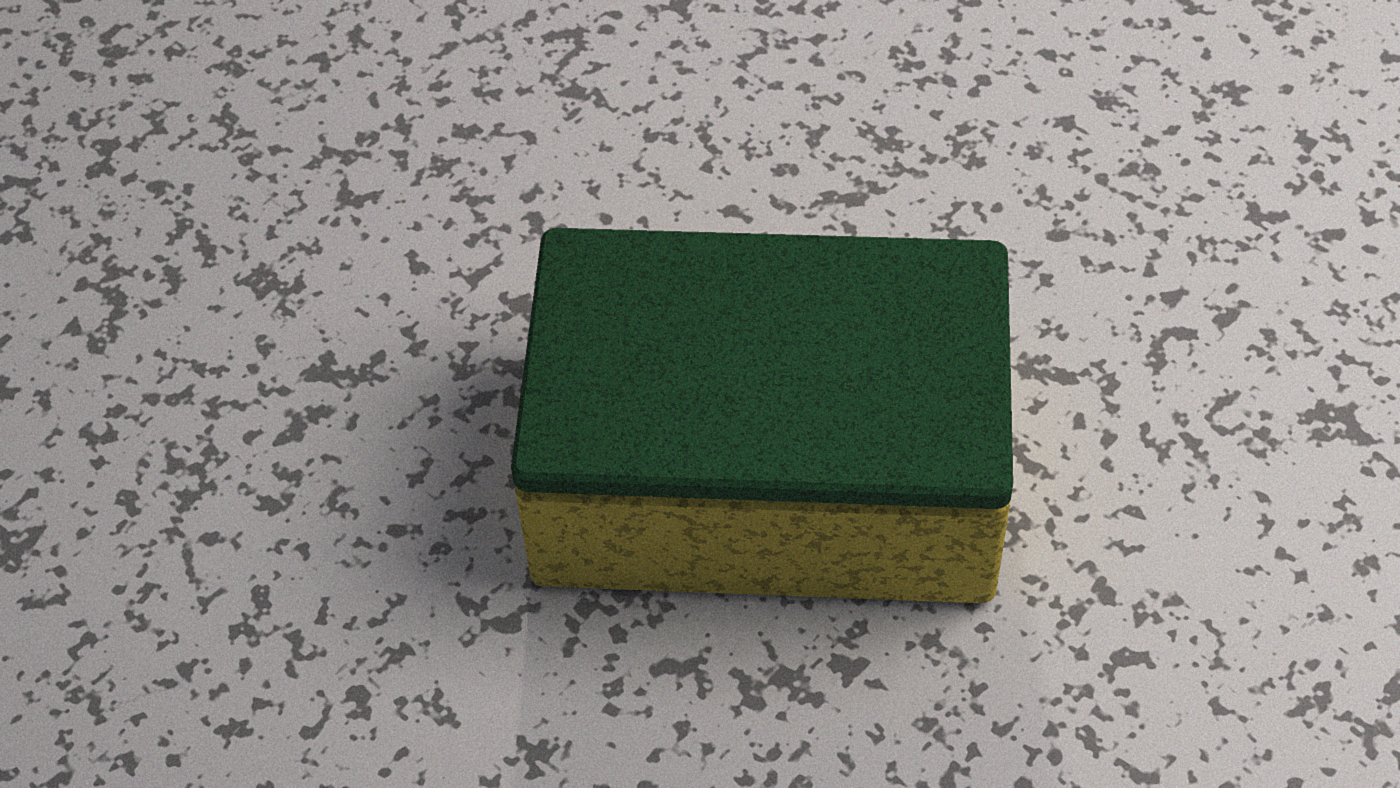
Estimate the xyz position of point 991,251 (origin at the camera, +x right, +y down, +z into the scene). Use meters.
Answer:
(0.055, -0.027, 0.418)

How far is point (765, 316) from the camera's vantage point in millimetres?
411

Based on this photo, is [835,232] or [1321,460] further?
[835,232]

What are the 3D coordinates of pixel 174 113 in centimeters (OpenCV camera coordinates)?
(-11.7, -6.3, 49.9)

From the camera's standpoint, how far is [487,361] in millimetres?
457

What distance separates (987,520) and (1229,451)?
0.229ft

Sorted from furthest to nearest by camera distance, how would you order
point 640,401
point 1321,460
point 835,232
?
point 835,232, point 1321,460, point 640,401

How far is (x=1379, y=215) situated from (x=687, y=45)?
0.156 m

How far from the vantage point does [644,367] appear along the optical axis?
40.5 cm

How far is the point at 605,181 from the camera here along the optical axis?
0.484 m

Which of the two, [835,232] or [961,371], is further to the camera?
[835,232]

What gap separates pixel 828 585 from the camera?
1.366 ft

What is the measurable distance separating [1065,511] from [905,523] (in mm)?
49

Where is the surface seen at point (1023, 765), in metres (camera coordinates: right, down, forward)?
(0.058, 0.067, 0.401)

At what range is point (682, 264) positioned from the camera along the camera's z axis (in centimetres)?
41.9

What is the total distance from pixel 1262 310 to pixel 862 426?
4.29 inches

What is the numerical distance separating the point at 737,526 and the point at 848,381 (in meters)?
0.033

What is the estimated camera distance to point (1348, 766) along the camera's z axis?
1.310 ft

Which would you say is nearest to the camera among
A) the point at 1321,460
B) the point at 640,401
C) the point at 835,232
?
the point at 640,401

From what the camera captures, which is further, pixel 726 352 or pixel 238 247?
pixel 238 247

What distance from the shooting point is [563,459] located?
0.394m

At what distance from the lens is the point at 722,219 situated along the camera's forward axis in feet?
1.563

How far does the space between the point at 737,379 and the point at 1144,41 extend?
0.157 meters
